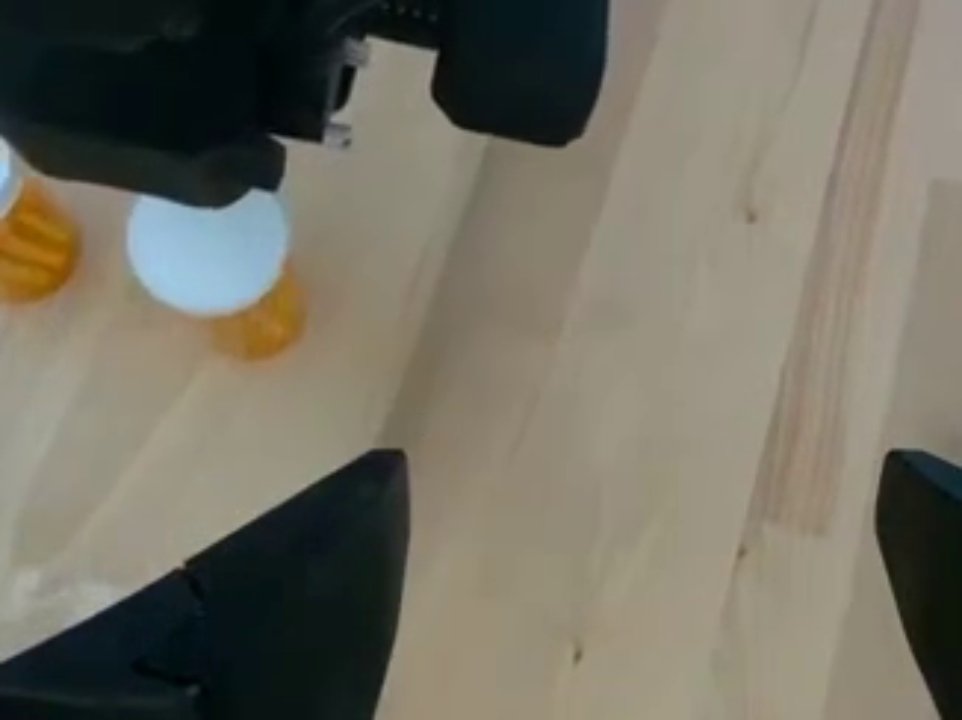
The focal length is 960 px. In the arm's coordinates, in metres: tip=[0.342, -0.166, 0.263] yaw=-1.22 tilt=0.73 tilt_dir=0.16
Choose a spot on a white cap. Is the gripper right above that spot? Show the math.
White cap: at (205, 252)
Spot straight below the gripper: (467, 642)
Gap right in the picture ≈ -0.087 m
Gap up in the picture ≈ 0.101 m
Picture right, in the arm's axes = (cos(yaw), sin(yaw)) = (cos(-1.22), sin(-1.22)) = (0.344, -0.939)
Picture up, in the arm's axes = (-sin(yaw), cos(yaw)) = (0.939, 0.344)
Move = gap right × picture right + gap up × picture up = -0.087 × (0.344, -0.939) + 0.101 × (0.939, 0.344) = (0.065, 0.116) m
Goal = tip + move = (0.342, -0.166) + (0.065, 0.116) = (0.407, -0.050) m
Length of the move = √(0.065² + 0.116²) = 0.133 m
Lined up (within 0.02 m)? 0.133 ≥ 0.02, so no
